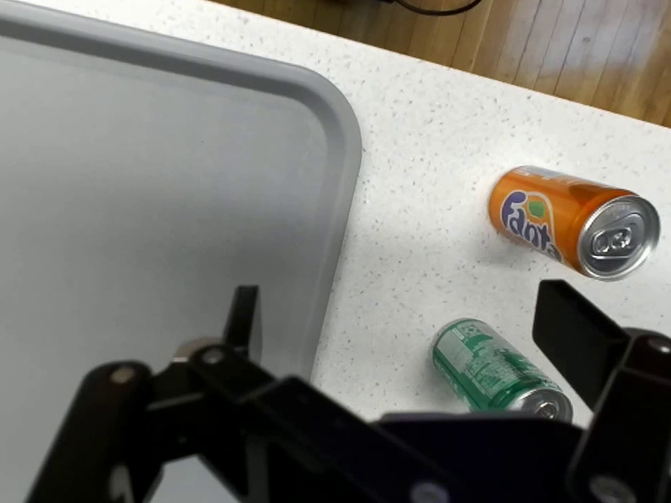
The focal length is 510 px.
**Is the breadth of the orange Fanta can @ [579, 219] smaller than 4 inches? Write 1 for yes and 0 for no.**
1

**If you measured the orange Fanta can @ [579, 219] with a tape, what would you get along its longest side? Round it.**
That's around 4 inches.

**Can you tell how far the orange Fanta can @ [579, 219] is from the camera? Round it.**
About 12 inches.

